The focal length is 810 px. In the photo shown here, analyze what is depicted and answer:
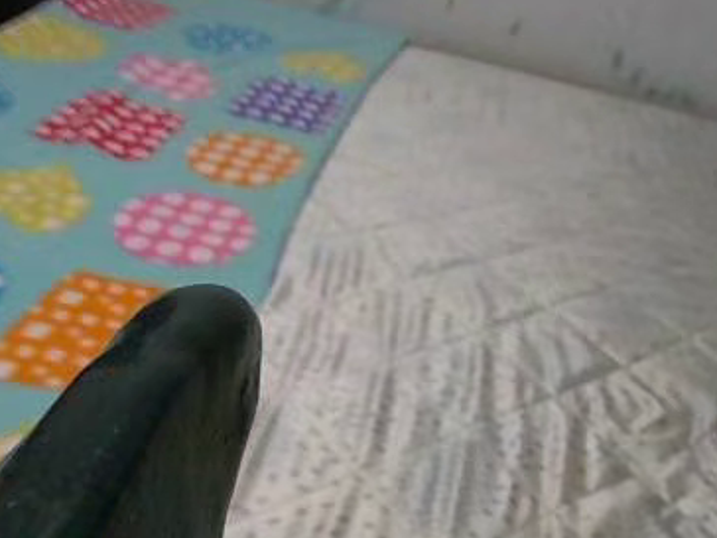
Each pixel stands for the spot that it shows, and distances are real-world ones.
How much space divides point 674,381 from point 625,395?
0.193 feet

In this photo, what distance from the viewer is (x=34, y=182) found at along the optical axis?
0.802m

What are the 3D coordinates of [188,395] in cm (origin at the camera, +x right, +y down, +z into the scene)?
(-1.6, 1.2, 7.7)

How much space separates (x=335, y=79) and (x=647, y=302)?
56.6 cm

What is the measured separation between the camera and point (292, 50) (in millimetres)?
1194

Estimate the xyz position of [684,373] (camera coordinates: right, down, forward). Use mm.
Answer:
(290, 93, 680)

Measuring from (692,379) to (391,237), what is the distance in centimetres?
32.1

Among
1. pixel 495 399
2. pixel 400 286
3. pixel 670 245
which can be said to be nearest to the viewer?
pixel 495 399

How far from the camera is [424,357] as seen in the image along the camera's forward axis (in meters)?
0.653

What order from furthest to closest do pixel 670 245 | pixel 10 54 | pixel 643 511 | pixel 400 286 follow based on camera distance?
pixel 10 54, pixel 670 245, pixel 400 286, pixel 643 511

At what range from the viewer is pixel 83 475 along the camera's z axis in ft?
0.213

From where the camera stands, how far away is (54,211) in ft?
2.509

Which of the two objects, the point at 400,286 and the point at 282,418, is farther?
the point at 400,286

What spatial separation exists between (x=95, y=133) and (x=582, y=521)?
2.134 ft

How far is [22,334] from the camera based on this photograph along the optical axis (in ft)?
2.033

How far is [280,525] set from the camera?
1.628 feet

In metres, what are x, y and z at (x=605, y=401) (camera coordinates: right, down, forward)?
(0.203, 0.109, 0.634)

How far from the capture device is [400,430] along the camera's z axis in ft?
1.896

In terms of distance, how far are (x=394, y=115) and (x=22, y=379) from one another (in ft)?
2.076

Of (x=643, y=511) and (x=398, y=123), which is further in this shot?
(x=398, y=123)

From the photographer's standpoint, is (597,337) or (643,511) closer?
(643,511)

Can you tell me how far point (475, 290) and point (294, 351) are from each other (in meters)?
0.197

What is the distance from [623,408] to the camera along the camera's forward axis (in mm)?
628
